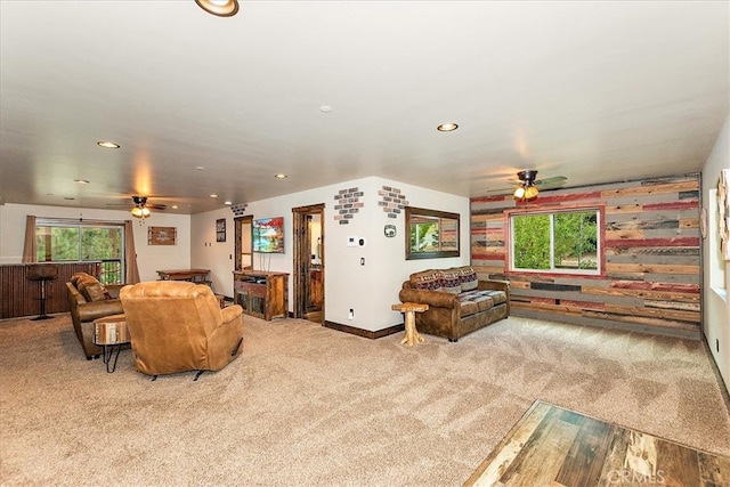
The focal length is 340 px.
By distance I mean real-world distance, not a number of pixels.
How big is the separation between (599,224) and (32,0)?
6.64 meters

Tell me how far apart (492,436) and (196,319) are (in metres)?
2.72

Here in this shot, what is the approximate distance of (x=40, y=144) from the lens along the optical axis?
3.28 metres

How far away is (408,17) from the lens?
153cm

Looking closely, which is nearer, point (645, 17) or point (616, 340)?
point (645, 17)

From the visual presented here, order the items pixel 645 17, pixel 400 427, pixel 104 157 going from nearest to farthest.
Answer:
1. pixel 645 17
2. pixel 400 427
3. pixel 104 157

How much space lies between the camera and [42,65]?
188 centimetres

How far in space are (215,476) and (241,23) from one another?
2406mm

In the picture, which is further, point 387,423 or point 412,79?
point 387,423

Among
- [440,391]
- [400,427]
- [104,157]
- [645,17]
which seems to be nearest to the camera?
[645,17]

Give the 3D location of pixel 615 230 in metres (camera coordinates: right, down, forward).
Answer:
(3.92, -0.20, 5.30)

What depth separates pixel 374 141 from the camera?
3.26m

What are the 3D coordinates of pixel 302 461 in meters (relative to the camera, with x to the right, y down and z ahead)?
(-0.38, 1.35, 2.09)

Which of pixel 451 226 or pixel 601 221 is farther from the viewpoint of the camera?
pixel 451 226

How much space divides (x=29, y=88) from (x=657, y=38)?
360 centimetres

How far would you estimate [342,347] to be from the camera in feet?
14.5

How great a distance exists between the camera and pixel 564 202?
5.77 m

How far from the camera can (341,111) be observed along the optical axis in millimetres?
2531

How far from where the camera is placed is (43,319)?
20.1ft

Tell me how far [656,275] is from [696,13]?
15.5 ft

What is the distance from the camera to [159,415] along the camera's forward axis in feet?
8.69

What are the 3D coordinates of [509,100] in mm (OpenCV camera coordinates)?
(1015, -1003, 2383)

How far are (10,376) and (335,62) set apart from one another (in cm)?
442
